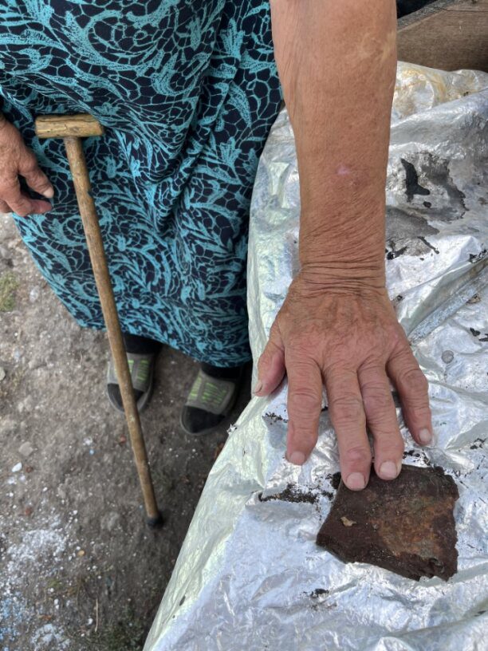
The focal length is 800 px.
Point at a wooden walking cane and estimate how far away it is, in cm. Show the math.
Location: (102, 283)
Endpoints: (67, 117), (153, 526)
Span in the image = sqrt((153 - 67)**2 + (526 - 117)**2) = 418 px
Physical span ~ 75.0 cm
Distance = focal length * physical span / span in the image = 800 * 75.0 / 418 = 143.5 cm
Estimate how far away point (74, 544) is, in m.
1.73
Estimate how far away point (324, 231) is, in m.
1.12
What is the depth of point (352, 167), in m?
1.06
